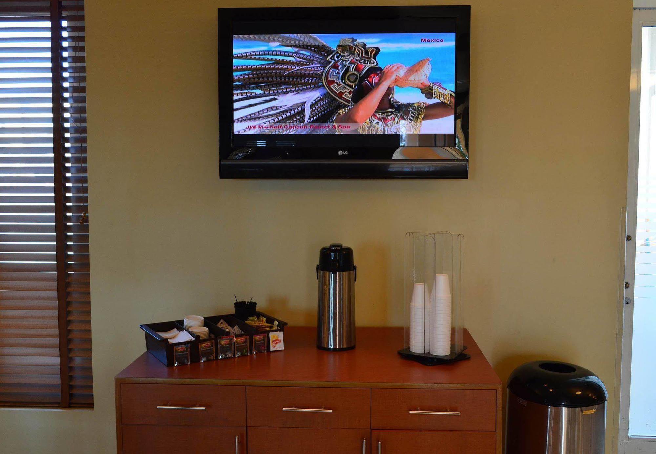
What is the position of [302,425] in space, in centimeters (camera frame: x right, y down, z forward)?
(-8, 65, 163)

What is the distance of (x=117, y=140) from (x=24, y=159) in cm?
53

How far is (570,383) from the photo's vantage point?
1.73 meters

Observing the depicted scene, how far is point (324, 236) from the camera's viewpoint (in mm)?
2230

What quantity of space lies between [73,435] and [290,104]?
6.04ft

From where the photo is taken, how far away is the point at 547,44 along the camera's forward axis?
2.11m

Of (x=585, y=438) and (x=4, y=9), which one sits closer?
(x=585, y=438)

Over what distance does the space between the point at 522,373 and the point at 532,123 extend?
41.2 inches

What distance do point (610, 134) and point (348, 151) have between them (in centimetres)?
113

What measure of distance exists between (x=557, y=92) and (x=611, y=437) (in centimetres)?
152

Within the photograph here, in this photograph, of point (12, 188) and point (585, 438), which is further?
point (12, 188)

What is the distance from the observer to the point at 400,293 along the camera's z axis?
7.29 feet

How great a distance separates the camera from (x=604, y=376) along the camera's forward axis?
7.11 feet

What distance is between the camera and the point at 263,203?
2.24 metres

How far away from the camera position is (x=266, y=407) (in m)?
1.63

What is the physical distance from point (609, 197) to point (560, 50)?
665 millimetres

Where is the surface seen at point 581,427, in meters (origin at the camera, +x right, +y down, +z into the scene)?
(0.88, 0.70, 1.72)

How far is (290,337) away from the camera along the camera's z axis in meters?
2.07

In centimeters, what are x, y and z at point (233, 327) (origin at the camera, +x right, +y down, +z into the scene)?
(-38, 41, 200)

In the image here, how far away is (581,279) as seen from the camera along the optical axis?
7.06ft
